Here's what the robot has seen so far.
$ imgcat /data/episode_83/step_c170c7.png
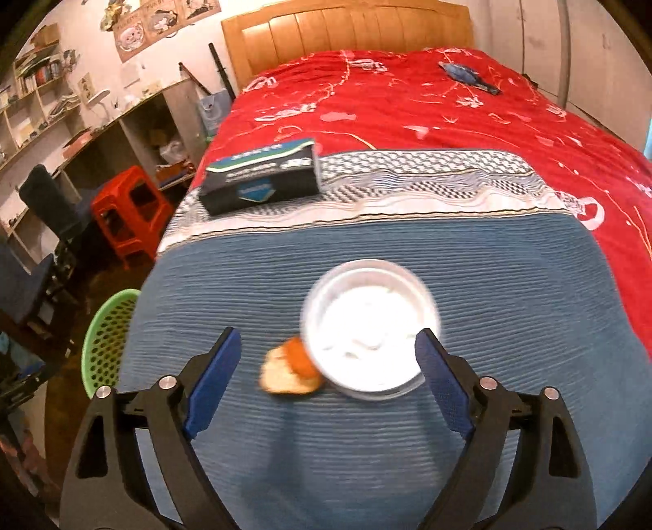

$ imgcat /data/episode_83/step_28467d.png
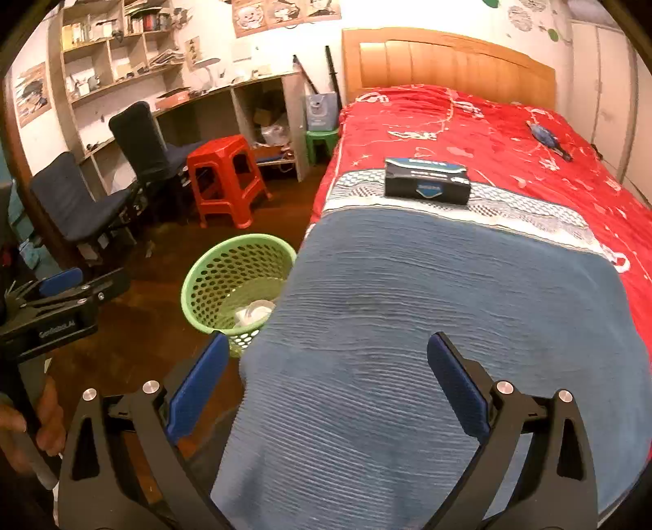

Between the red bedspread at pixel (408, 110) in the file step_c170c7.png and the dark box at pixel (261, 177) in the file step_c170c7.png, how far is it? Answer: 16.7 in
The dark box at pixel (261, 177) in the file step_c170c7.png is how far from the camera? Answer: 12.1 in
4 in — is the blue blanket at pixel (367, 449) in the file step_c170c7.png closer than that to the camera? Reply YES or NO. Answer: NO
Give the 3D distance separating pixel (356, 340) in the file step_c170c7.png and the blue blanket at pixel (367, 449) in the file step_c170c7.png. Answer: 3.1 in
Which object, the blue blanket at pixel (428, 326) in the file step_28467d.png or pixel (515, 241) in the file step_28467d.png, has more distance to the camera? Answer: pixel (515, 241) in the file step_28467d.png
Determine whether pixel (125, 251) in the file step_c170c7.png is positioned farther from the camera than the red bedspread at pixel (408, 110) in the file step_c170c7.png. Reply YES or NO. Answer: YES
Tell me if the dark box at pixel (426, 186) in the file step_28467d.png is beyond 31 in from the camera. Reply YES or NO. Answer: NO
